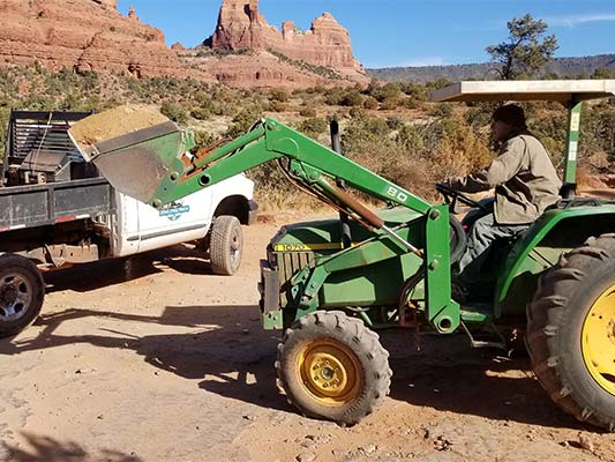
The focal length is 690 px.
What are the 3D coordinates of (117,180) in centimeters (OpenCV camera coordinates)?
(-126, -33, 456)

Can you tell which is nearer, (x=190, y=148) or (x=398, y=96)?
(x=190, y=148)

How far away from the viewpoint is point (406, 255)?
454 cm

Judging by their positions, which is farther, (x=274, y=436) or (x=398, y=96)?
(x=398, y=96)

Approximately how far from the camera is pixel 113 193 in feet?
24.7

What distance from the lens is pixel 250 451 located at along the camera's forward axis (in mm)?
4010

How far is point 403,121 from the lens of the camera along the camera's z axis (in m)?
30.7

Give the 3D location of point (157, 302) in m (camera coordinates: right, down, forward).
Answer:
(-1.68, 0.79, 7.72)

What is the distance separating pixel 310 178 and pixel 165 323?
3.14 m

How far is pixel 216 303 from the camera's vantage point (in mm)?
7615

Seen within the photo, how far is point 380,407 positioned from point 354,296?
2.41 feet

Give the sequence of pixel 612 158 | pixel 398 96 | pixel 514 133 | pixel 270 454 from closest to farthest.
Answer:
pixel 270 454 → pixel 514 133 → pixel 612 158 → pixel 398 96

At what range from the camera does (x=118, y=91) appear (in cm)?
5236

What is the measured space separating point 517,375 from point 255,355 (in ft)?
6.85

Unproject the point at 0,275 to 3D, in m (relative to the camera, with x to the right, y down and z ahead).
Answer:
(-2.84, 0.41, 6.41)

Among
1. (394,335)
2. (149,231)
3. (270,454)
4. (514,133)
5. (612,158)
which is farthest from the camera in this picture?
(612,158)

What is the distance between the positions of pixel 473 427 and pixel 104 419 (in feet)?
7.67

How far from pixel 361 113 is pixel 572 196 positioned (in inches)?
1203

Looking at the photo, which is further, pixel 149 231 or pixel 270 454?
pixel 149 231

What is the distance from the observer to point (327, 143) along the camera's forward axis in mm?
19291

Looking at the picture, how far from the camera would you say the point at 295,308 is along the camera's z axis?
188 inches

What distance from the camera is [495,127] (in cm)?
478

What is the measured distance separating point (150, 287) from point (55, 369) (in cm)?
300
